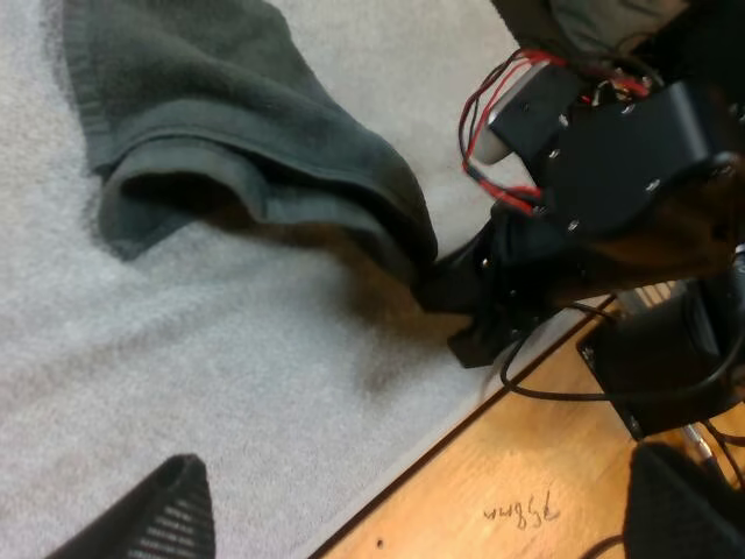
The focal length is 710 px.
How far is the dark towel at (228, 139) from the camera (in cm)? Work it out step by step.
Physical size ≈ 16.9 cm
Edges: (86, 139), (383, 139)
Size in pixels = 383 - 86 = 297 px
Depth = focal length × physical size / size in pixels = 710 × 16.9 / 297 = 40.4 cm
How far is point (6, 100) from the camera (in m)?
0.383
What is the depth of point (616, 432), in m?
0.567
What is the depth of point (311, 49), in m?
0.531
